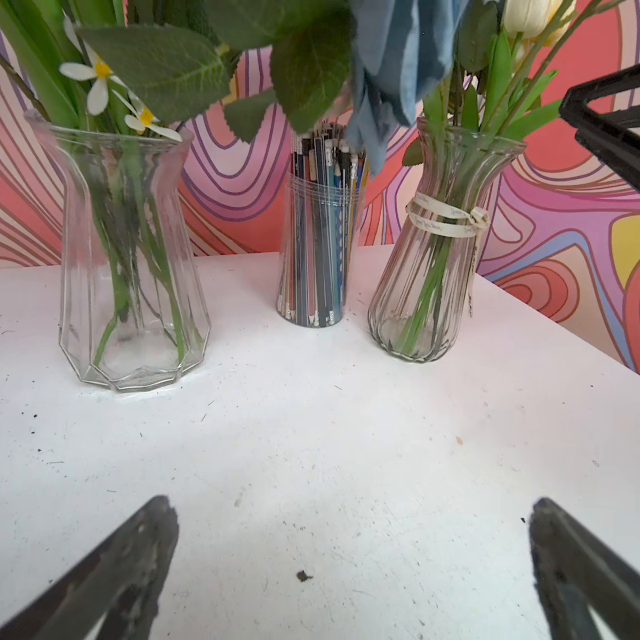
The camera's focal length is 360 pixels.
Sharing only one half of the picture, left or right, which half would mostly show the vase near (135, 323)?
A: left
B: right

A: left

Nudging the vase sideways with fingers on its right side in the camera's view: toward the gripper or away from the gripper?
A: away from the gripper
B: toward the gripper

A: away from the gripper

